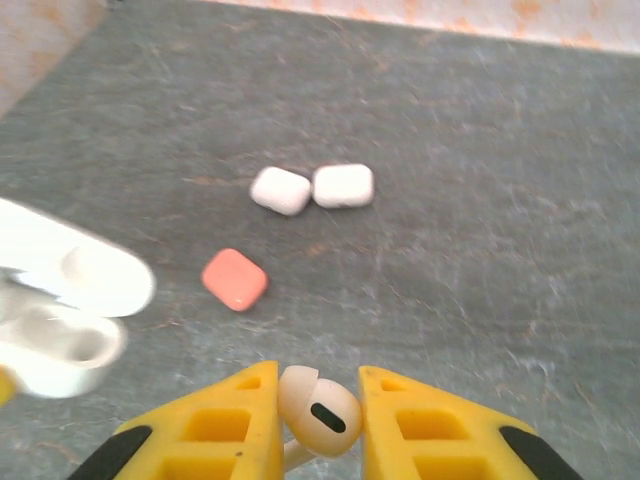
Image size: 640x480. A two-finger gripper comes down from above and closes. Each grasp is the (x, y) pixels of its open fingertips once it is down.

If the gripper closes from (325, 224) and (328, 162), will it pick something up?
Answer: Yes

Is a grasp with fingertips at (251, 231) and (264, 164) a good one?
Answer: No

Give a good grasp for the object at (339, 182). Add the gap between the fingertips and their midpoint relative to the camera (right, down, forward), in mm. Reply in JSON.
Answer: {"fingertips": [[301, 232], [305, 165]], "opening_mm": 83, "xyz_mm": [-21, -40, 402]}

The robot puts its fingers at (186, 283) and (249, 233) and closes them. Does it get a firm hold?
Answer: No

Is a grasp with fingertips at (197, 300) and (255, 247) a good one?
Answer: Yes

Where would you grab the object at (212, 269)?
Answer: [[213, 310], [260, 256]]

